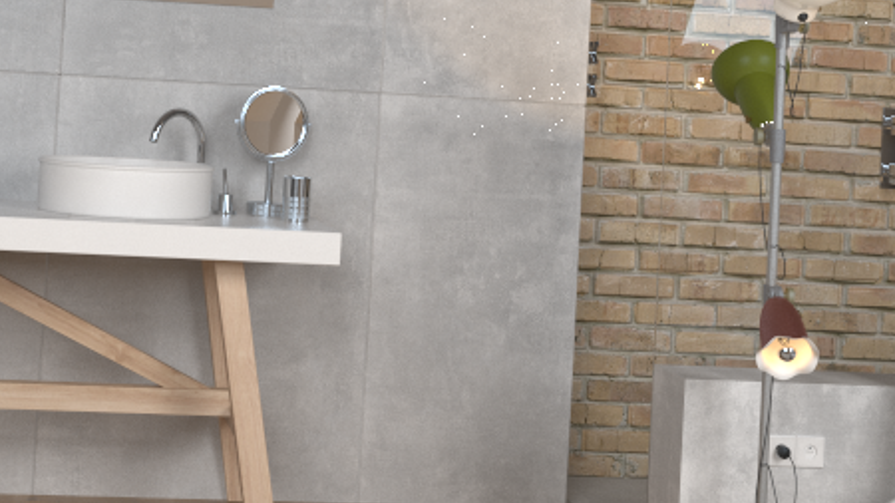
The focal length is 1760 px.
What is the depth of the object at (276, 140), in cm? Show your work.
Edges: (297, 94), (248, 213)
Physical size ≈ 33.7 cm
Size in pixels = √((297 - 248)² + (213 - 94)²) = 129 px
Depth = focal length × physical size / size in pixels = 1760 × 33.7 / 129 = 459.8 cm
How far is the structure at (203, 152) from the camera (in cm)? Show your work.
Edges: (163, 113), (234, 213)
Physical size ≈ 31.7 cm
Size in pixels = √((234 - 163)² + (213 - 113)²) = 123 px
Depth = focal length × physical size / size in pixels = 1760 × 31.7 / 123 = 453.6 cm
